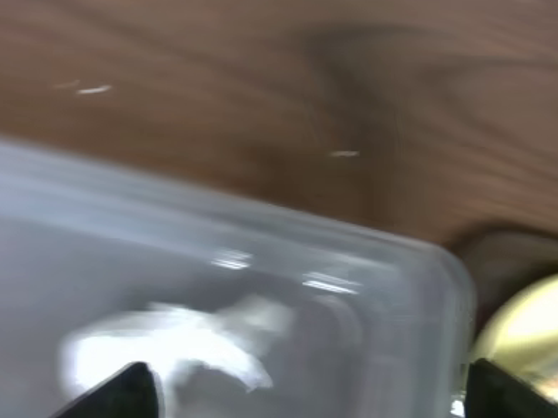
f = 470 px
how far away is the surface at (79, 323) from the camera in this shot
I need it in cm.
25.5 centimeters
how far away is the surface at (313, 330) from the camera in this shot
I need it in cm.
25.6 centimeters
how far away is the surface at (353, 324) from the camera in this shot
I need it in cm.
25.7 centimeters
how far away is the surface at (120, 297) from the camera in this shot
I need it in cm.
25.9 centimeters
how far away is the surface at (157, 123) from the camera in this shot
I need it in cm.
29.1 centimeters
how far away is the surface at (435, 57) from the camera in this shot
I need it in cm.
31.3 centimeters
